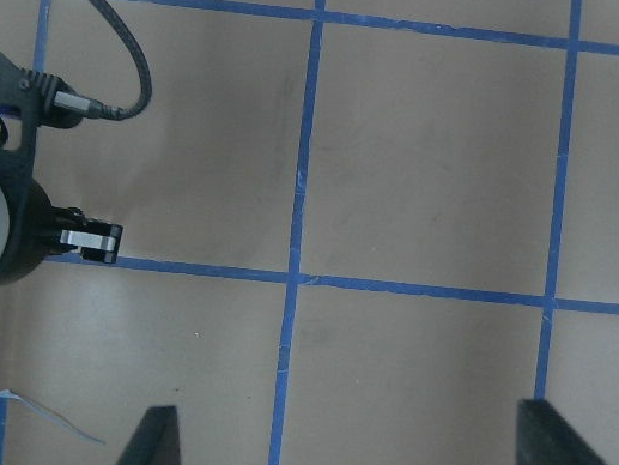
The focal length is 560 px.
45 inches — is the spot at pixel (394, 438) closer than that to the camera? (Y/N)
Y
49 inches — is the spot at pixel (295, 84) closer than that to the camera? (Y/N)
Y
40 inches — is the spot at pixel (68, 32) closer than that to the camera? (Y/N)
Y
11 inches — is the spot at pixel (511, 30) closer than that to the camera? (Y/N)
N
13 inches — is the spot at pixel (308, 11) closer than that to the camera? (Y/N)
N
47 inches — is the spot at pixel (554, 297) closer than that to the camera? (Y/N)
Y
